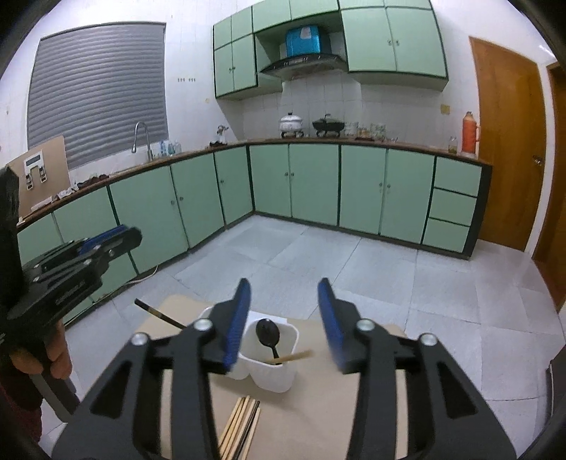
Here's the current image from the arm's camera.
Prompt: For this image, is the camera closer to the black spoon or not, when compared with the point at x=230, y=85?
Response: Yes

Prompt: which one is more distant the pale grey tiled floor at x=407, y=280 or the point at x=208, y=343
Response: pale grey tiled floor at x=407, y=280

Prompt: Where along the depth axis is the point at x=152, y=140, counting from the camera? [centimetres]
Response: 162

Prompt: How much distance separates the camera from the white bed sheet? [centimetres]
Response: Not in view

Prompt: What's the distance from my viewpoint to the point at x=452, y=340? [centimetres]
Response: 74

Prompt: Which one is closer up, the white plastic two-compartment utensil holder or the point at x=279, y=245?
Response: white plastic two-compartment utensil holder

